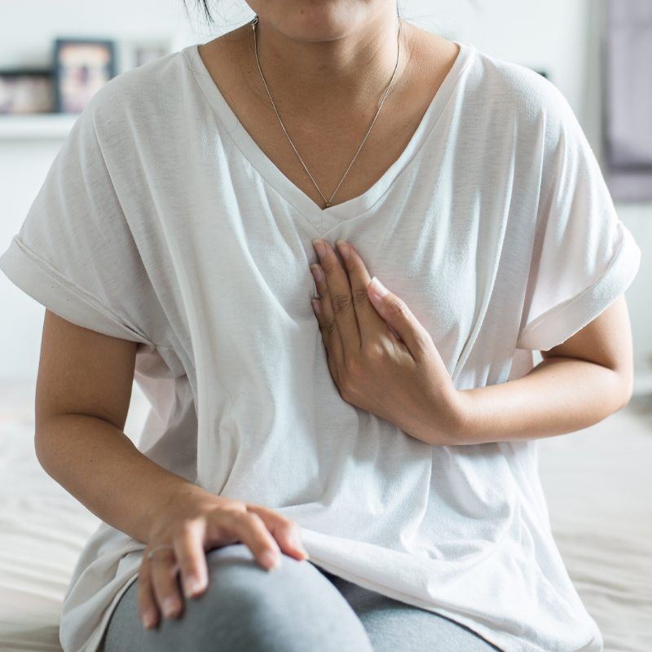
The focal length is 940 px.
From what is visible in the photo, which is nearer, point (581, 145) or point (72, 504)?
point (581, 145)

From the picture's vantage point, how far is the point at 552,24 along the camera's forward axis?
110 inches

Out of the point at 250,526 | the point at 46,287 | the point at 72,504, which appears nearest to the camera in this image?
the point at 250,526

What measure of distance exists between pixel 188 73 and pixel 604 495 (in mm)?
1063

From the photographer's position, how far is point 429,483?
909 millimetres

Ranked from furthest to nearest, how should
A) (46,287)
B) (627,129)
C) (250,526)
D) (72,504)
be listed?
(627,129), (72,504), (46,287), (250,526)

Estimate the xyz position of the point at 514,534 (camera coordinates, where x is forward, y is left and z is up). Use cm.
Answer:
(94, -19, -21)

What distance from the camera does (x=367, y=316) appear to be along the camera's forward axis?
90cm

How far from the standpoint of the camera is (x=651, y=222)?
2.89 meters

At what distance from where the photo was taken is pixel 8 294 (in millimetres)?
2783

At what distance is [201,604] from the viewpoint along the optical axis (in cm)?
69

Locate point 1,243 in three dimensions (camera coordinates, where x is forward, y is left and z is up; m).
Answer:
(2.75, 0.96, 0.24)

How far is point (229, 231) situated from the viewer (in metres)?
0.91

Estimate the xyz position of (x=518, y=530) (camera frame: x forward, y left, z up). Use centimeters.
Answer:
(94, -19, -20)

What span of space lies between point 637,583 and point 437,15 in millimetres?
1975

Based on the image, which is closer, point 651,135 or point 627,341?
point 627,341

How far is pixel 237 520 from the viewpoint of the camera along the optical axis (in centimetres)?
74

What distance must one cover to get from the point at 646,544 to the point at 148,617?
36.6 inches

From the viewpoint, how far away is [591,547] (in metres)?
1.40

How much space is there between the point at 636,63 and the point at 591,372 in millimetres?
2033

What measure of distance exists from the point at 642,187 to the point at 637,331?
45 centimetres

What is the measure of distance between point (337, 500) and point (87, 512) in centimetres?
85
